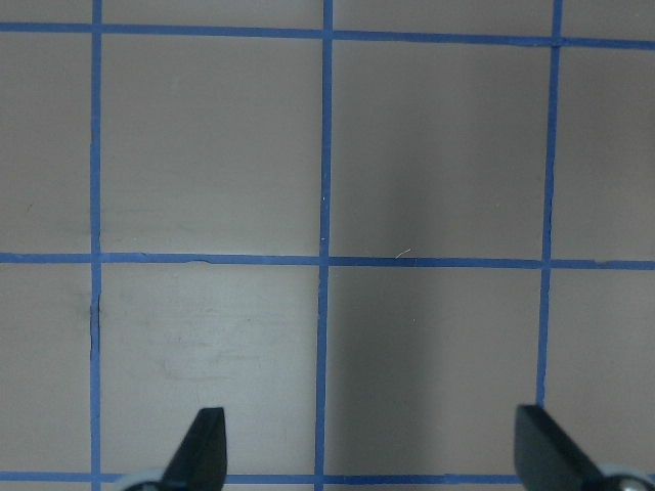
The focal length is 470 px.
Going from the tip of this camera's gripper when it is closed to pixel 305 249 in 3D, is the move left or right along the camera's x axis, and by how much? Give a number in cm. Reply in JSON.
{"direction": "left", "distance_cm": 4.0}

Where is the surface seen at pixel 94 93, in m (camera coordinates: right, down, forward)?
(-0.249, -0.158, 0.495)

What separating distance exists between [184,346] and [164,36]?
0.328 metres

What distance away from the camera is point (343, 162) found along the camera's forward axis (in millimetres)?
505

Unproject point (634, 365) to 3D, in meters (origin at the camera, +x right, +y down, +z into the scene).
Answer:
(0.334, 0.134, 0.522)

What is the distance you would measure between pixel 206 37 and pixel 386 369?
0.402 meters

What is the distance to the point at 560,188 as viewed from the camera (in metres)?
0.512

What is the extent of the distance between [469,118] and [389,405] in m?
0.322

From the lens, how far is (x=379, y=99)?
0.503 m

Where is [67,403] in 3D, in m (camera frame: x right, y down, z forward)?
(-0.284, 0.171, 0.506)

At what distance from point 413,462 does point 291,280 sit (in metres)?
0.242

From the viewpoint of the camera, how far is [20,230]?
498mm

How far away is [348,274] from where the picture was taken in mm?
509

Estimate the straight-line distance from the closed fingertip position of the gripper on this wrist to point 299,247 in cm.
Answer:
35.4

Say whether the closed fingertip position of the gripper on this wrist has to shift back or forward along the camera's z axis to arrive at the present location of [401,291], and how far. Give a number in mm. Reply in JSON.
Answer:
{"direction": "forward", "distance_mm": 351}

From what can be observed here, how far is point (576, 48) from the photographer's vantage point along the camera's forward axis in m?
0.507

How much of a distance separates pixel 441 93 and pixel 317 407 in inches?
14.31

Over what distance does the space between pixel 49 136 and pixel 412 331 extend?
1.435 feet

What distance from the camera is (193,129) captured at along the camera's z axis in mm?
499

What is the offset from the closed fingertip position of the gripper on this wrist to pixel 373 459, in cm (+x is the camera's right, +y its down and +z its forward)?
(3.3, 17.7, 35.7)

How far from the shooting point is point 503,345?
51.7 cm

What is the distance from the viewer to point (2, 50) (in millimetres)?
491
